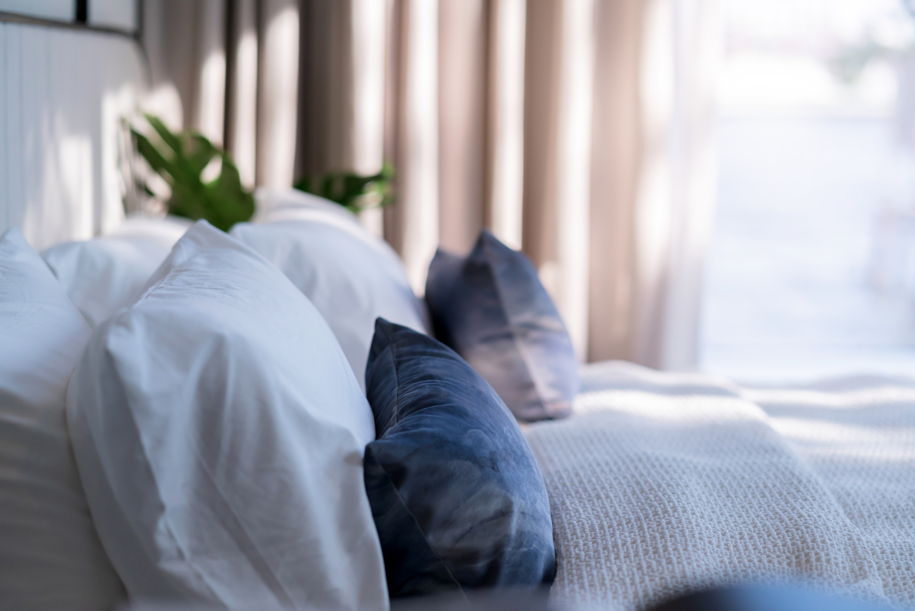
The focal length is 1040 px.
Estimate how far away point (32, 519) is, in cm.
127.2
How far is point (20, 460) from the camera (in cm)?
127.3
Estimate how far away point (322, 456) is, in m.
1.298
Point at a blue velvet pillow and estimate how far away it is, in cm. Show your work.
Pixel: (449, 475)
Endpoints: (386, 321), (493, 584)
Size in the image = √((493 - 386)² + (584 - 321)²) = 284 px
True size ≈ 36.7 cm
Distance = focal length · true size / size in the image = 1040 · 36.7 / 284 = 134.4 cm
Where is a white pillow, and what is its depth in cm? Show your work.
Pixel: (334, 268)
Endpoints: (257, 193), (427, 332)
Size in the image = √((427 - 257)² + (332 - 193)²) = 220 px
True size ≈ 42.5 cm
Distance = focal length · true size / size in the image = 1040 · 42.5 / 220 = 200.9 cm
